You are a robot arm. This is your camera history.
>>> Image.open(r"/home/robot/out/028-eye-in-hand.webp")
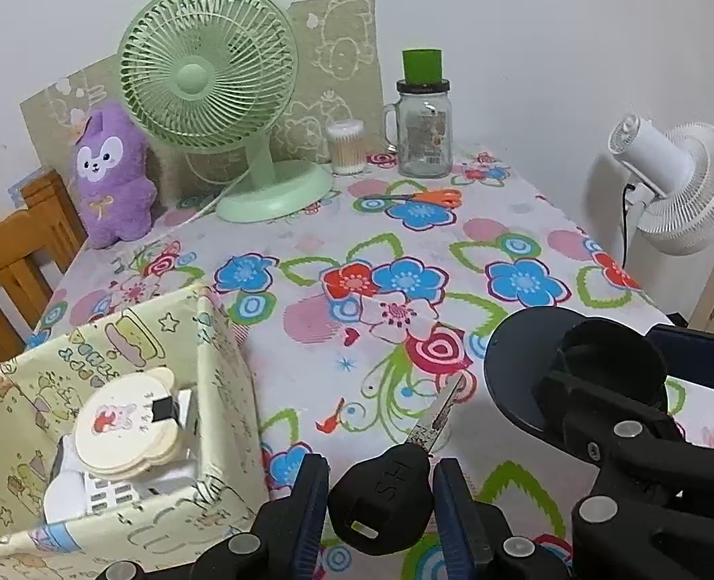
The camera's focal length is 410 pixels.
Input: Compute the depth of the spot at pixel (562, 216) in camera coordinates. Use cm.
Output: Estimated at 46.6 cm.
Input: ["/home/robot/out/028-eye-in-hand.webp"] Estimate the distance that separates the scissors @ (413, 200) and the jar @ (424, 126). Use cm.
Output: They're about 11.1 cm apart.
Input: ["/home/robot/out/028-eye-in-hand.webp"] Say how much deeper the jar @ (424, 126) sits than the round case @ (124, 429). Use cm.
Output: Around 32.8 cm deeper.
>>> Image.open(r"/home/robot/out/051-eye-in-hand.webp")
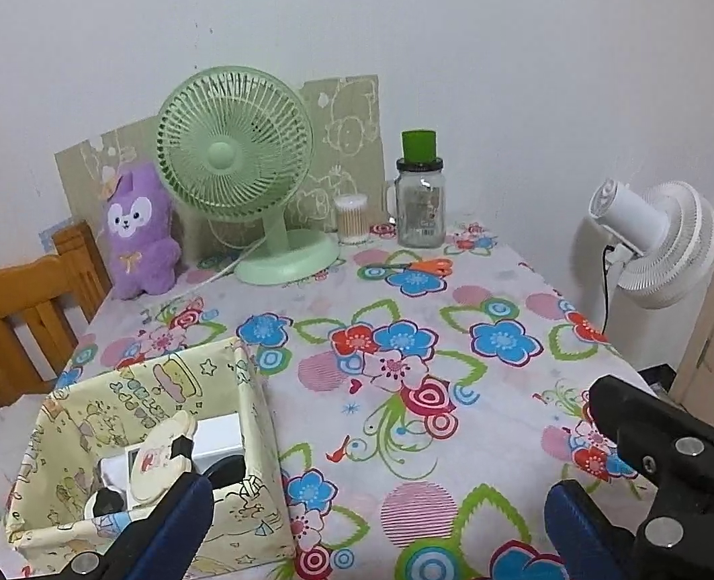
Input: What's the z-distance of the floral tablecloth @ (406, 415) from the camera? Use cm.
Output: Depth: 35.4 cm.
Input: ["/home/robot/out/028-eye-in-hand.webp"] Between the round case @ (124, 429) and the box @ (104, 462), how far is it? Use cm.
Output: That's roughly 2.4 cm.
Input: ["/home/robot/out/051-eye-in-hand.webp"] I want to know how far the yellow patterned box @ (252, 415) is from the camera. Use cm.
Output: 24.8 cm.
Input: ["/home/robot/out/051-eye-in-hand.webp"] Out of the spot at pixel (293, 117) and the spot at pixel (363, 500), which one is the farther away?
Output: It would be the spot at pixel (293, 117).
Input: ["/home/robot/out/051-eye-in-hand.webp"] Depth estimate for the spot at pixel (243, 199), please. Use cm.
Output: It's 51.2 cm away.
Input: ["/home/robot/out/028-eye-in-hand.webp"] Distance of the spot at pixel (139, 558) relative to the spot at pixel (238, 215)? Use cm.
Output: approx 45.0 cm
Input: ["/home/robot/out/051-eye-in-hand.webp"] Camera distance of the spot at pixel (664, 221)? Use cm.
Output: The spot at pixel (664, 221) sits about 64.8 cm away.
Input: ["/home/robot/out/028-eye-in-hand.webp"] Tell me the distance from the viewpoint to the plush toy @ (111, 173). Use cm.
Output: Depth: 51.1 cm.
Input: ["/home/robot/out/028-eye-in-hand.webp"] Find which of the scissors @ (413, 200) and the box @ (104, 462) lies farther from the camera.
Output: The scissors is the farther one.
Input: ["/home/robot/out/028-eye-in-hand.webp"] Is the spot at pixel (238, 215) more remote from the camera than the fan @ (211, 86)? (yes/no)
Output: Yes
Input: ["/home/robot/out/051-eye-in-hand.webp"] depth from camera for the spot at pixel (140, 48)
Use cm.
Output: The depth is 54.1 cm.
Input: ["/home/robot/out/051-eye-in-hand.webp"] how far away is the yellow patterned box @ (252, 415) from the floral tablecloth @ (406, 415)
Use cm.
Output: About 15.7 cm apart.
